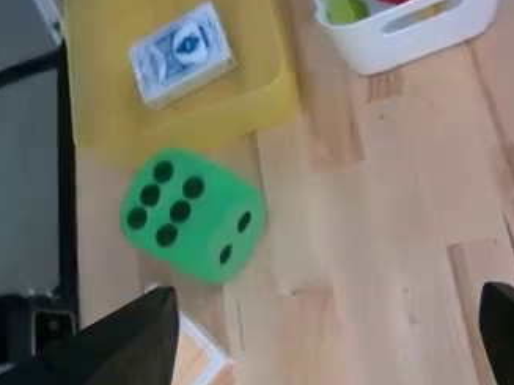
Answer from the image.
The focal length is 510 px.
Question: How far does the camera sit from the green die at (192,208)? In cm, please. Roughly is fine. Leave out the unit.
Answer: 35

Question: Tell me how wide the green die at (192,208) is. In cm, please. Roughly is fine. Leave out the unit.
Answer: 10

